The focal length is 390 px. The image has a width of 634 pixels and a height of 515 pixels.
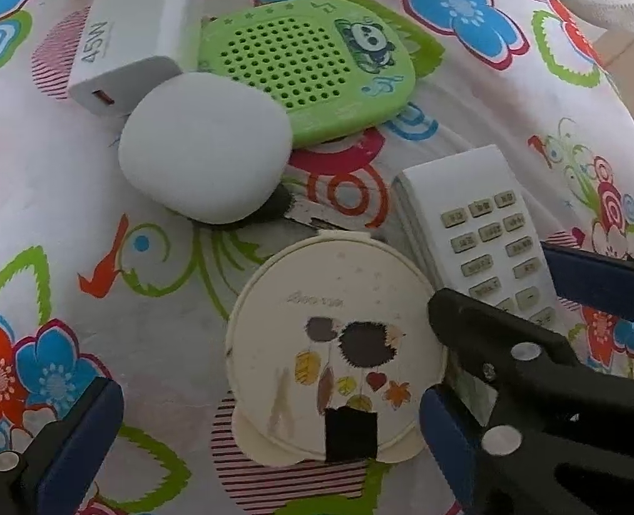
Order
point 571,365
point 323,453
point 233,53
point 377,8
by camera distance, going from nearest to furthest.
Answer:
point 571,365
point 323,453
point 233,53
point 377,8

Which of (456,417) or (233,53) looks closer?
(456,417)

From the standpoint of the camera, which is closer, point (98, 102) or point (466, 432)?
point (466, 432)

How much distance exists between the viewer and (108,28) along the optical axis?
0.109 m

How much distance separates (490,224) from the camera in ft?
0.397

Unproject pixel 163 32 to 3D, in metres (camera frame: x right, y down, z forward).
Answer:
(-0.049, -0.078, 0.107)

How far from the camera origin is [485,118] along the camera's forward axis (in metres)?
0.157

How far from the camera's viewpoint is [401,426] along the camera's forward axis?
0.116 m

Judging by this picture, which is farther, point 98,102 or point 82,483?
point 98,102

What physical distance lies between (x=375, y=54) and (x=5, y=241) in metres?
0.169

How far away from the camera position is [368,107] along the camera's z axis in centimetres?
13.9

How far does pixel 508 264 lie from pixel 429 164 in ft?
0.140

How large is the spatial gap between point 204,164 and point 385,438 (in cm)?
10.3

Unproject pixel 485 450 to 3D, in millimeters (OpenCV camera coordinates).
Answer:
(29, 32, 55)

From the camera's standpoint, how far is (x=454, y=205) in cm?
12.0

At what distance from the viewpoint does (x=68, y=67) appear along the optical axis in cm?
13.2

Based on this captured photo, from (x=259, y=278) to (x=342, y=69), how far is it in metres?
0.090

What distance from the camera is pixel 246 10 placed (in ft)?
0.463

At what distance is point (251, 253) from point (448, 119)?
0.101m

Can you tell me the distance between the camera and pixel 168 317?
0.120 meters

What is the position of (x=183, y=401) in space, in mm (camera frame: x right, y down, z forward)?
(-43, 48, 116)

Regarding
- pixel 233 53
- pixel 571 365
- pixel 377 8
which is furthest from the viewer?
pixel 377 8

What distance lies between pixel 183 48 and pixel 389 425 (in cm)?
14.5
